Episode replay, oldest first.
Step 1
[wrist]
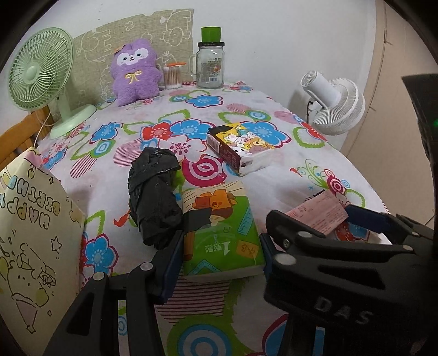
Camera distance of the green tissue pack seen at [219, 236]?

~4.2 inches

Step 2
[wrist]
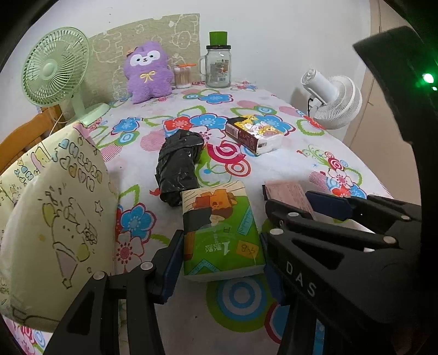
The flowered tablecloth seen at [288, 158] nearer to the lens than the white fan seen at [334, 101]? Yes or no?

yes

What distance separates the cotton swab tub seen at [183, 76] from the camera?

~16.8 inches

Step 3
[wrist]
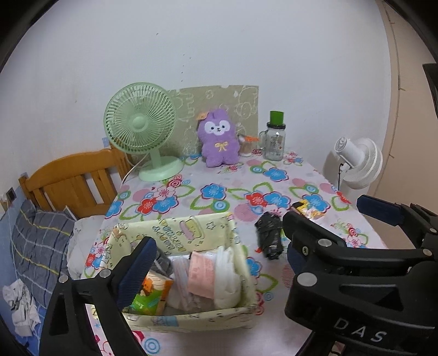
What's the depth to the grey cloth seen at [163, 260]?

~9.5 inches

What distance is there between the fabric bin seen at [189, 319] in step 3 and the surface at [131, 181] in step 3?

~21.2 inches

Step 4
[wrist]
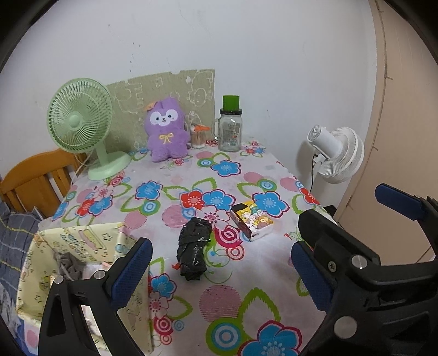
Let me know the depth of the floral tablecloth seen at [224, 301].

~7.7 inches

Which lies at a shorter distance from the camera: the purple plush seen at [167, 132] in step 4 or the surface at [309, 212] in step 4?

the surface at [309, 212] in step 4

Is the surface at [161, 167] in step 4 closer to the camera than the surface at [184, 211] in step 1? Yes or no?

no

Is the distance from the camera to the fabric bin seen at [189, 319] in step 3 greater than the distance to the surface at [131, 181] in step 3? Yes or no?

no

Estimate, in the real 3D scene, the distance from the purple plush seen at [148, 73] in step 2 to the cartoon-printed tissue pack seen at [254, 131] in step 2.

~14.5 inches

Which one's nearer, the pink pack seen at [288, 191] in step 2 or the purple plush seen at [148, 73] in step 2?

the pink pack

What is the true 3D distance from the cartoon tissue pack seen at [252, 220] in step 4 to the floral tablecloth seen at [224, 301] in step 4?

~5.7 inches

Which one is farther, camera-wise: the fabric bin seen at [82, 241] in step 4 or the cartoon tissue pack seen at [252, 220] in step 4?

the cartoon tissue pack

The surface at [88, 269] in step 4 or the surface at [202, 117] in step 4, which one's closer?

the surface at [88, 269] in step 4

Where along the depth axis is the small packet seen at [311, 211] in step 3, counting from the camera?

~13.5 inches

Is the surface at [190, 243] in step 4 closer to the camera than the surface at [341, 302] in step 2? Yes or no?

no

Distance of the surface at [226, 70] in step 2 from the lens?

~15.7 inches

